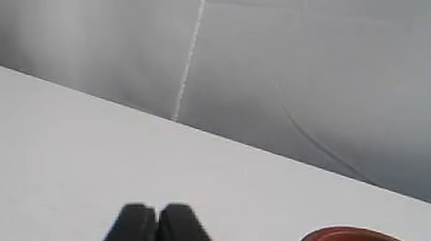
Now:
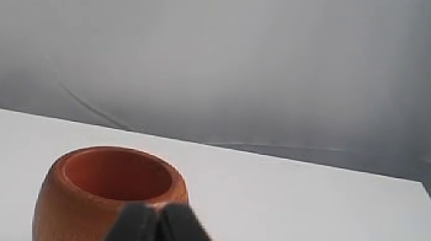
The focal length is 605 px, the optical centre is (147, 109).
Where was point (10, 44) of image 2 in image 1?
[241, 72]
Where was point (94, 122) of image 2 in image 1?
[320, 161]
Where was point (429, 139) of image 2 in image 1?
out of view
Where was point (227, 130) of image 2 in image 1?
out of view
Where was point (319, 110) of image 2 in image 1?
out of view
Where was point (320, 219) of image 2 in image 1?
out of view
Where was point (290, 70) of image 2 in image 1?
out of view
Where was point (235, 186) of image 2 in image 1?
out of view
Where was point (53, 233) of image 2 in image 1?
out of view
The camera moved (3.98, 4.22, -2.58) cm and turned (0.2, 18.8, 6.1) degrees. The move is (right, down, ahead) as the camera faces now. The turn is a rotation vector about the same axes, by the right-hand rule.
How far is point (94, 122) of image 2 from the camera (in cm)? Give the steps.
In image 1: (320, 161)
Lens distortion: small
Without the rotation = (320, 161) rotated by (-0.2, -18.8, -6.1) degrees = (122, 154)
Shift in y = 154 - 122 = 32 px
Pixels from centre = 154 - 109 = 45 px
Depth = (focal length * move down - pixels from centre * move ahead) / shift = (605 * 4.22 - 45 * (-2.58)) / 32 = (2553.1 - (-116.1)) / 32 = 2669.2 / 32 = 83.4 cm
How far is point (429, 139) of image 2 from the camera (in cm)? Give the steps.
In image 1: out of view, so can't triangulate
Estimated depth ≈ 77.9 cm
